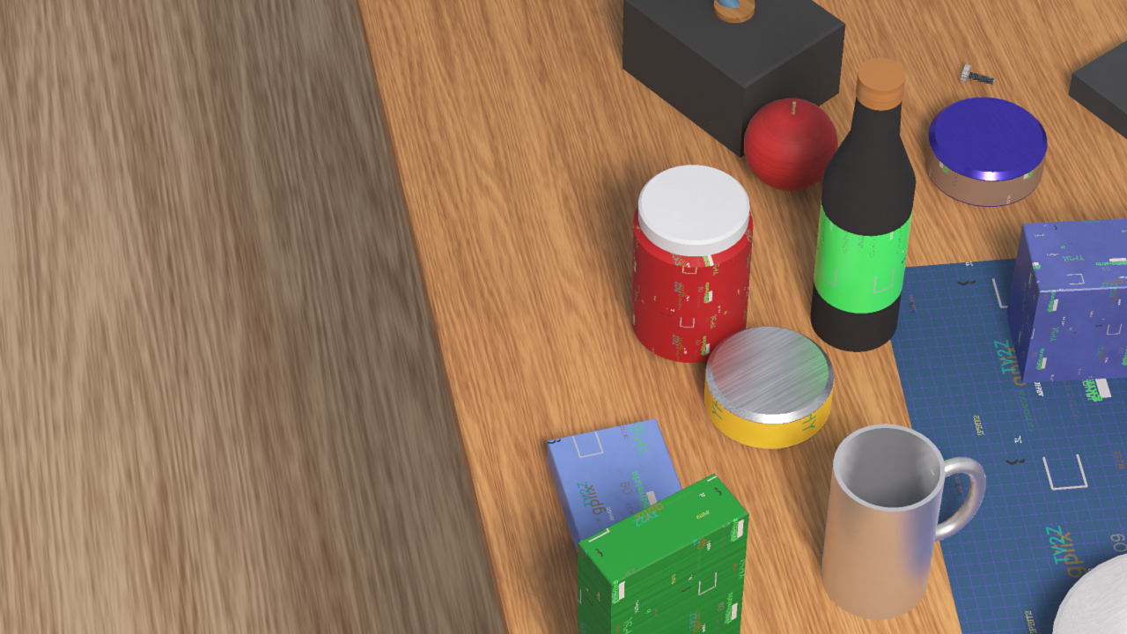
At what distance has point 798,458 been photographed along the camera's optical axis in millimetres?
1789

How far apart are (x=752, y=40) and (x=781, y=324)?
8.72 inches

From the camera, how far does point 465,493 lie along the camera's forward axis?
2.84 metres

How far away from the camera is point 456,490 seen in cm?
284.3

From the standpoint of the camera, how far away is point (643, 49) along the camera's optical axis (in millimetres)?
2000

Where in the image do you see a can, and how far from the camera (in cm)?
[985, 151], 192.9 cm

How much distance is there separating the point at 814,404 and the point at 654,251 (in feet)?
0.48

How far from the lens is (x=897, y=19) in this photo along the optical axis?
6.806 ft

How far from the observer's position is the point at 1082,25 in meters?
2.07

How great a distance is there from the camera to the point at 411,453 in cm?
287.6

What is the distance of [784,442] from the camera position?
5.856ft

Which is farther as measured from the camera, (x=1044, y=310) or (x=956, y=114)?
(x=956, y=114)

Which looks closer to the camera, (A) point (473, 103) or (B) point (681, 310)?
(B) point (681, 310)

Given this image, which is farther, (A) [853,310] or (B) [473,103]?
(B) [473,103]

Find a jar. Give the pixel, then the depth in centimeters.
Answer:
(690, 261), 176.6 centimeters

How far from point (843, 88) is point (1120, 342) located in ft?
1.08

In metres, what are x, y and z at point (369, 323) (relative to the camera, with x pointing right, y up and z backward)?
(-0.215, -0.007, -2.999)

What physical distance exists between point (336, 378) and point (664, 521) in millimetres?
1432

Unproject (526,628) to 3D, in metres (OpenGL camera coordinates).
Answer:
(-0.023, -0.195, -1.699)
